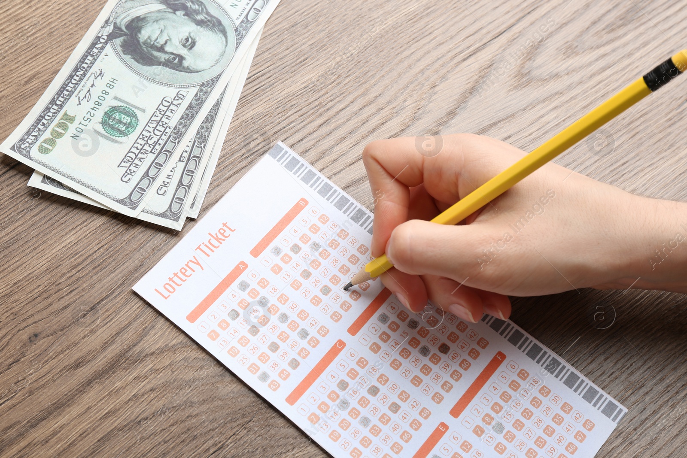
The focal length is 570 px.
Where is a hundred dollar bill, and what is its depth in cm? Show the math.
Location: (180, 166)
Edge pixels: (102, 207), (259, 38)
Apparent size = sqrt((259 - 102)^2 + (207 - 38)^2) = 231 px
Real size: about 10.0 cm
Depth = focal length * real size / apparent size = 570 * 10.0 / 231 = 24.7 cm
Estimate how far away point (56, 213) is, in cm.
24.4
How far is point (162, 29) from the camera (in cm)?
25.7
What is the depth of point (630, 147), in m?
0.26
